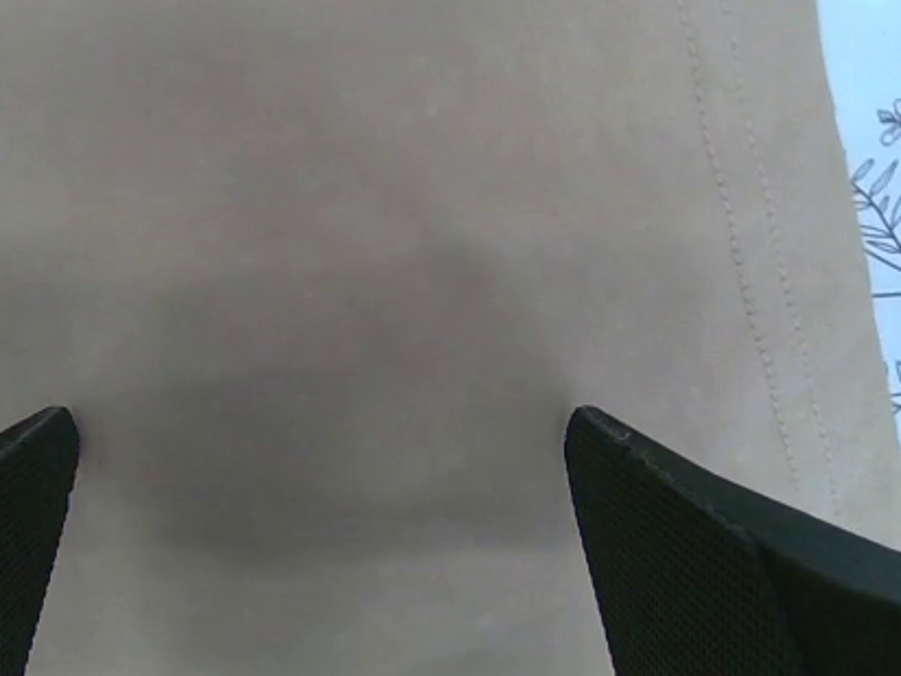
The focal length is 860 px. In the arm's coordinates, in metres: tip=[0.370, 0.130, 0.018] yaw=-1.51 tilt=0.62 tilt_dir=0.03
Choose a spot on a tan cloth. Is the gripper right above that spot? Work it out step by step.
Tan cloth: at (318, 134)
Spot straight below the gripper: (318, 414)
Gap right in the image ≈ 0.000 m
Gap up in the image ≈ 0.049 m
Image right, in the arm's axes = (cos(yaw), sin(yaw)) = (cos(-1.51), sin(-1.51)) = (0.061, -0.998)
Image up, in the arm's axes = (-sin(yaw), cos(yaw)) = (0.998, 0.061)
Move = gap right × image right + gap up × image up = 0.000 × (0.061, -0.998) + 0.049 × (0.998, 0.061) = (0.049, 0.003) m
New position = tip + move = (0.370, 0.130) + (0.049, 0.003) = (0.419, 0.133) m
Length of the move = √(0.049² + 0.003²) = 0.049 m
Lined up (within 0.02 m)? 0.049 ≥ 0.02, so no
